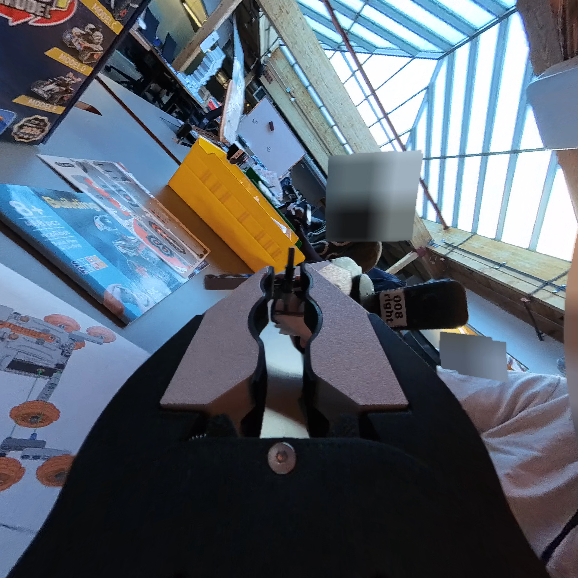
what is distance of the instruction sheet at pixel column 47, row 359 to the camera

Approximately 12.7 centimetres

how about the sleeve at pixel column 516, row 453, is it farther than 16 centimetres from the camera
(yes/no)

Yes

what depth is the spot at column 202, row 45 at

Approximately 499.1 centimetres

